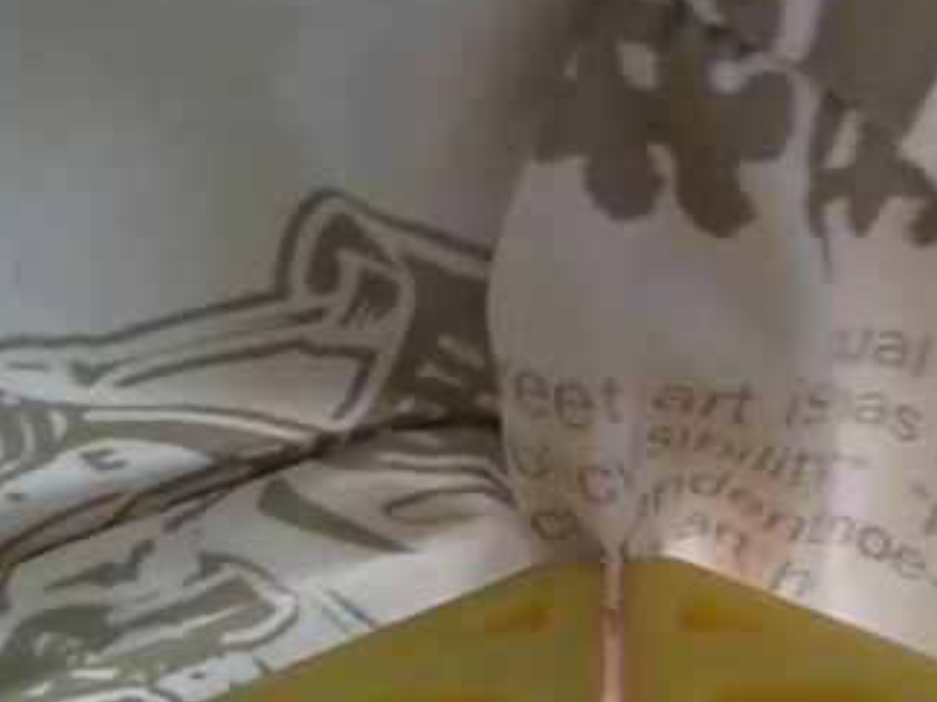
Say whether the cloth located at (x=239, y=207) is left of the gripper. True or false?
true
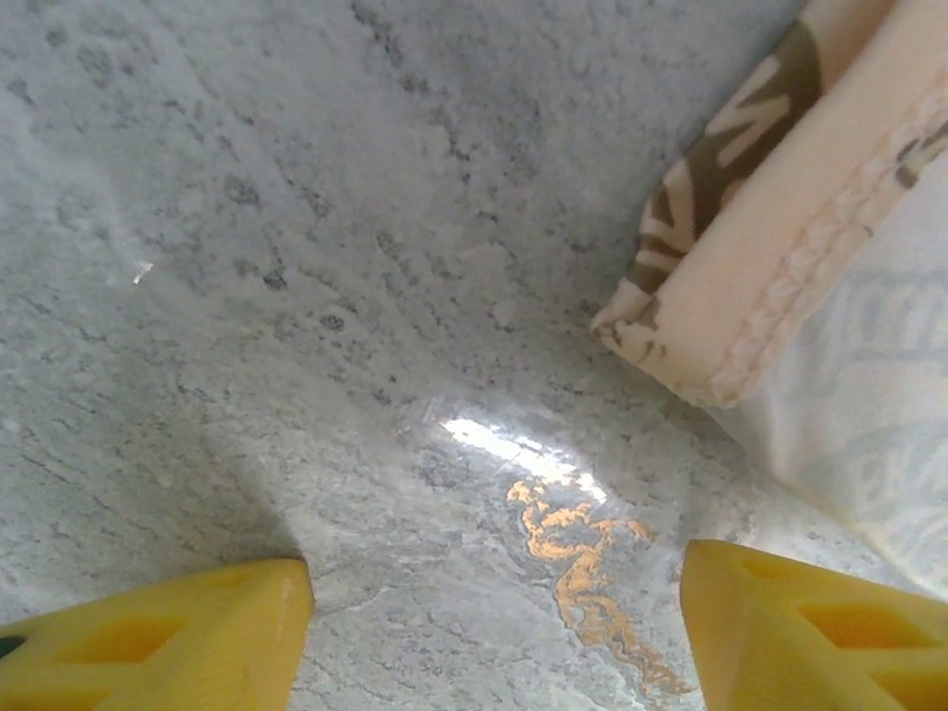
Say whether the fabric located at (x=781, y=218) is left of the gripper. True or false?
false
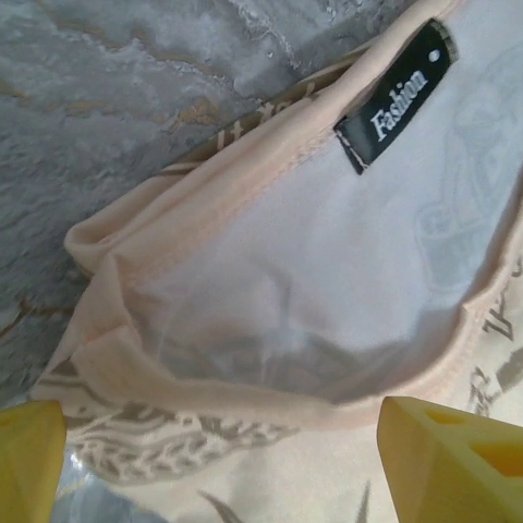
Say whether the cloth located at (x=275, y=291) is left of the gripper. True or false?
false
